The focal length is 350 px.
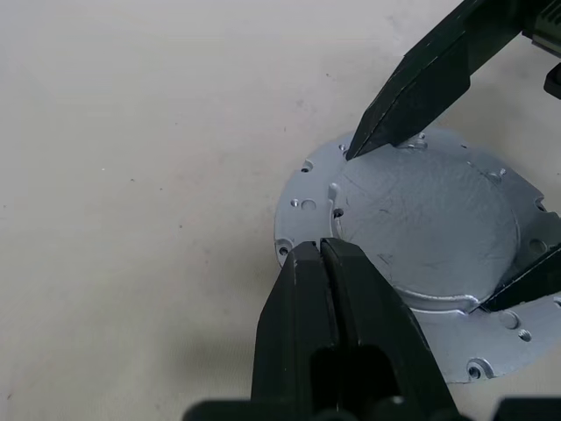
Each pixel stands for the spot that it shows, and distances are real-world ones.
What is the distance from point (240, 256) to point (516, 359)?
0.10m

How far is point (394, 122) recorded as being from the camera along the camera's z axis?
0.433 ft

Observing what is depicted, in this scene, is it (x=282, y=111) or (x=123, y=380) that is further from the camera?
(x=282, y=111)

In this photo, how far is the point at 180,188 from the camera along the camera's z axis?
0.16m

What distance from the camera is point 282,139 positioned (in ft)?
0.58

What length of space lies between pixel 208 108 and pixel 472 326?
0.527ft

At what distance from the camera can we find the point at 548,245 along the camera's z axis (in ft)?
0.37

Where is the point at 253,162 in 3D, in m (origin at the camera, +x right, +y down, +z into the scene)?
(-0.013, -0.024, 0.168)

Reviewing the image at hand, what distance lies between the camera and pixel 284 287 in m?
0.07

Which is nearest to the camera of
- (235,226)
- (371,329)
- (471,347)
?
(371,329)

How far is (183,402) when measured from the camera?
11.1 centimetres

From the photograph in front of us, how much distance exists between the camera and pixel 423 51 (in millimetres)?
114

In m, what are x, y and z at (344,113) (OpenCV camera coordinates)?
(0.035, -0.055, 0.190)

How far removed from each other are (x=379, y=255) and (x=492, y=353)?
0.135ft

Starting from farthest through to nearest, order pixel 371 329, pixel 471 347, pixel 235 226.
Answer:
1. pixel 235 226
2. pixel 471 347
3. pixel 371 329

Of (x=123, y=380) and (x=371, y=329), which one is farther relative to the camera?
(x=123, y=380)

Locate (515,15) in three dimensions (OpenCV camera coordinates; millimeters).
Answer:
(77, -65, 112)

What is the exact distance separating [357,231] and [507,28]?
0.09 meters

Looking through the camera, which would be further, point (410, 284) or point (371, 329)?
point (410, 284)

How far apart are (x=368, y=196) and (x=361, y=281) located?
0.06 m

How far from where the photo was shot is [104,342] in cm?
12.1

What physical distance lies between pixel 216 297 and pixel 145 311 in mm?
27

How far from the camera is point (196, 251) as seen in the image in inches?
5.60
